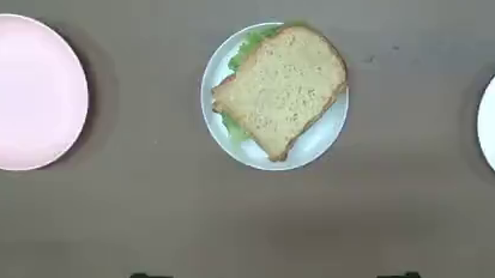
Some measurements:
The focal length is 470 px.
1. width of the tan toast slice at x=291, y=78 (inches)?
Approx. 5.5 inches.
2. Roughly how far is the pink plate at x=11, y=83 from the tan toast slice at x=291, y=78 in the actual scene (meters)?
Approx. 0.380 meters.
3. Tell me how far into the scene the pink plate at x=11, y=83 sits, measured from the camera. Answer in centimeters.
Approx. 60.5 centimeters.
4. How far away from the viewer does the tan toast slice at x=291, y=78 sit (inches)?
Approx. 20.8 inches.
